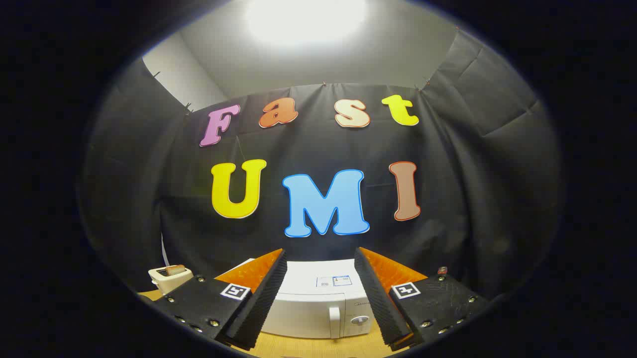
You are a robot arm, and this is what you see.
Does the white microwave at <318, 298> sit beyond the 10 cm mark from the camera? Yes
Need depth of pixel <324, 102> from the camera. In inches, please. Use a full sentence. The depth of pixel <324, 102> is 31.5 in.
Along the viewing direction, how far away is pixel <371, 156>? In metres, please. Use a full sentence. The camera sees pixel <371, 156> at a depth of 0.685 m.
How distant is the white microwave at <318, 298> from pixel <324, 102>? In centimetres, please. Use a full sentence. As the crow flies, pixel <324, 102> to the white microwave at <318, 298> is 96.6 cm.
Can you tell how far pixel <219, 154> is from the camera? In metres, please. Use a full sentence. Looking through the camera, pixel <219, 154> is about 0.730 m away.
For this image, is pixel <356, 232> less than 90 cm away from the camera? Yes
